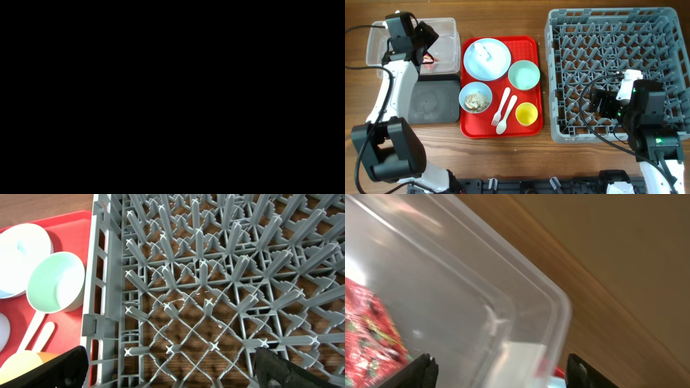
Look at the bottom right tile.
- left/right shift for the wrapper at pixel (352, 327) (inches): left: 5.6
- camera-to-wrapper at pixel (352, 327) distance (inches): 8.4
